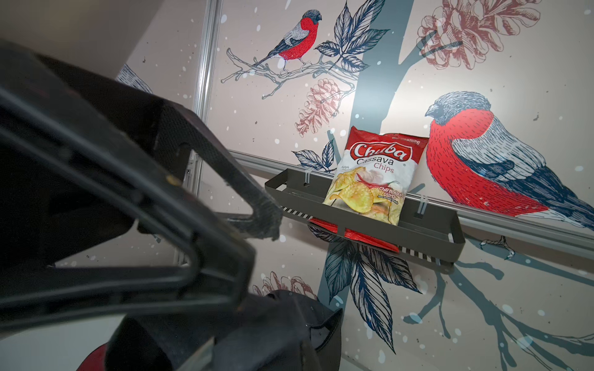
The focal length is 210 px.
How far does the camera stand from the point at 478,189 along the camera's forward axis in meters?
0.467

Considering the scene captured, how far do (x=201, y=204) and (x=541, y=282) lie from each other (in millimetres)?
675

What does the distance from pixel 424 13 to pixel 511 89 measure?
9.79 inches

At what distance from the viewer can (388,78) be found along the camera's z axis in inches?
21.05

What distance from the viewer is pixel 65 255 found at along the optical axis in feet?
0.234

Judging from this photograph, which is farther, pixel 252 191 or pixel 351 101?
pixel 351 101

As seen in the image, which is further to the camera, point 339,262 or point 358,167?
point 339,262

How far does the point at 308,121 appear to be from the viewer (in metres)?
0.629

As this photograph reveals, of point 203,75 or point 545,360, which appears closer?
point 545,360

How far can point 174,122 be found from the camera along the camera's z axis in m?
0.105

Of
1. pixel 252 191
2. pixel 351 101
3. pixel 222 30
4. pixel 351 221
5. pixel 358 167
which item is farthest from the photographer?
pixel 222 30

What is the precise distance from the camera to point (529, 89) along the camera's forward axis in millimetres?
421

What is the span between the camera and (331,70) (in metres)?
0.592

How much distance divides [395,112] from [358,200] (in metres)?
0.259

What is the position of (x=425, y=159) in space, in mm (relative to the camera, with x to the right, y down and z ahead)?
(311, -54, 509)

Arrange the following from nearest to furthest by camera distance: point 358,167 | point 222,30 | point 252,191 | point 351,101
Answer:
1. point 252,191
2. point 358,167
3. point 351,101
4. point 222,30

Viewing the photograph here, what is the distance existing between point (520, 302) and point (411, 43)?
1.953ft

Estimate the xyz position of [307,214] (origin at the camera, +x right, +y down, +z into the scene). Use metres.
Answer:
(0.021, 0.063, 0.455)

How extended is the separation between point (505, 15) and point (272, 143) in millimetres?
606

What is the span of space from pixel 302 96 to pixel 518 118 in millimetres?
500

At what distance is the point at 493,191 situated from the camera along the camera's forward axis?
1.490ft

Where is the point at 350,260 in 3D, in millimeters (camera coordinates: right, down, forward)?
(152, 205, 596)

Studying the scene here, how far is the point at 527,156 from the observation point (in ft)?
1.402
